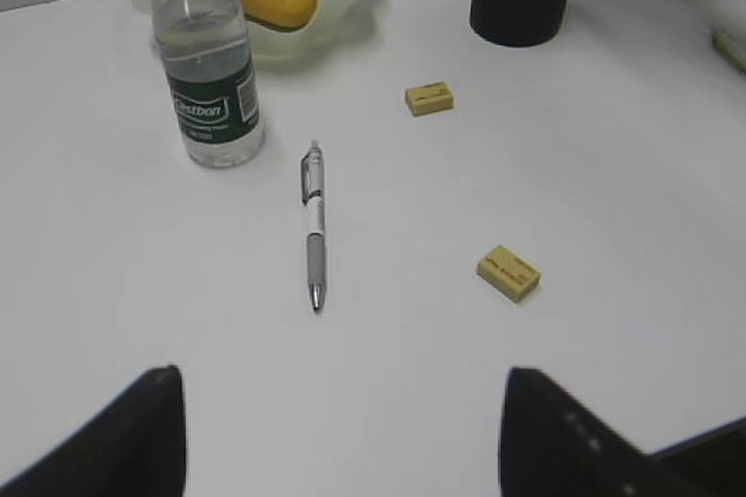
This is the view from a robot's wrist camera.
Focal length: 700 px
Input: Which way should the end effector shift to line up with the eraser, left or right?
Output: Right.
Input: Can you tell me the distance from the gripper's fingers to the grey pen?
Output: Estimated at 34.0 centimetres.
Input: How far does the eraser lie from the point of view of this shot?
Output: That's 42.3 centimetres.
